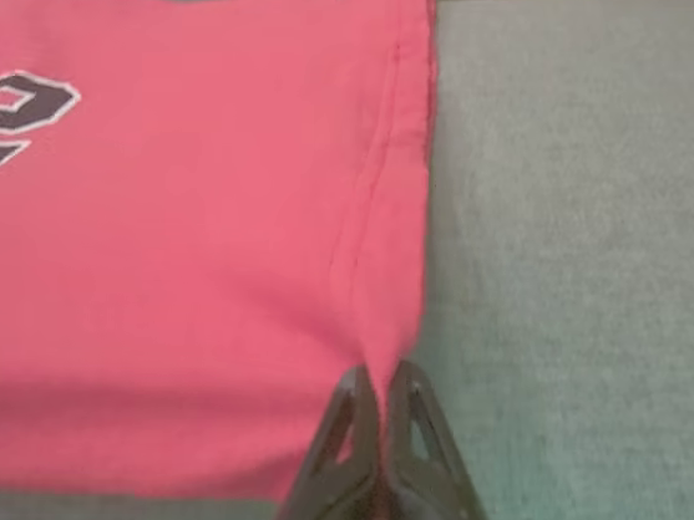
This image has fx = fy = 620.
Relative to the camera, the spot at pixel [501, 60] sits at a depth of 0.26 m.
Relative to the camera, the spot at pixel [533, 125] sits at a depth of 0.23 m.
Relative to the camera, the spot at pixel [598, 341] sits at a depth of 0.17 m.
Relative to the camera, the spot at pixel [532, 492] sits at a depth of 0.14 m.
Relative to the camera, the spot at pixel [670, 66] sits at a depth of 0.25 m.
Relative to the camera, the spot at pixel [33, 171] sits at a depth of 0.22 m.
